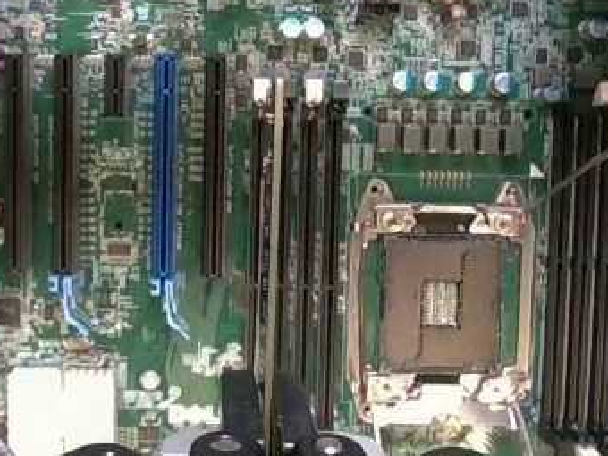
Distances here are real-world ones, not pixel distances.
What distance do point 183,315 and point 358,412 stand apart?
0.272 feet

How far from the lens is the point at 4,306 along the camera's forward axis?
0.923 ft

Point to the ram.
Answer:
(272, 256)

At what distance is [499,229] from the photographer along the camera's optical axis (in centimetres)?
30.0

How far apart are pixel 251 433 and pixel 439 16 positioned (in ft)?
0.73

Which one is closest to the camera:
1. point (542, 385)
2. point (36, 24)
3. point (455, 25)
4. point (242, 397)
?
point (242, 397)

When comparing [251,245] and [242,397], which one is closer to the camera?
[242,397]

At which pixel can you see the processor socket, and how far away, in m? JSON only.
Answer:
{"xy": [447, 301], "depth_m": 0.305}

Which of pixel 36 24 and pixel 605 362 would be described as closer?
pixel 36 24

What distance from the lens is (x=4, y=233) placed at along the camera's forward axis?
0.887 ft

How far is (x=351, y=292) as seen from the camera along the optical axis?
0.30m

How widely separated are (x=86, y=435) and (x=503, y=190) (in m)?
0.20

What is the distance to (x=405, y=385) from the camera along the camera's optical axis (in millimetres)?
304

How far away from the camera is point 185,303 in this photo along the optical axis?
0.955ft

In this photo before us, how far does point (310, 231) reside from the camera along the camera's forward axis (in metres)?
0.29

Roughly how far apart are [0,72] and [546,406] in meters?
0.26

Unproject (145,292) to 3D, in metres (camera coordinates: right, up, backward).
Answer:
(-0.066, -0.027, -0.289)

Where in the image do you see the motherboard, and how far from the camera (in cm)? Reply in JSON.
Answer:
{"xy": [117, 201], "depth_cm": 28.4}

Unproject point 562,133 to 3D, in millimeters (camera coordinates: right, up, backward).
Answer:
(104, 39, -301)

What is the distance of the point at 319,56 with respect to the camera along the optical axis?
28.8cm
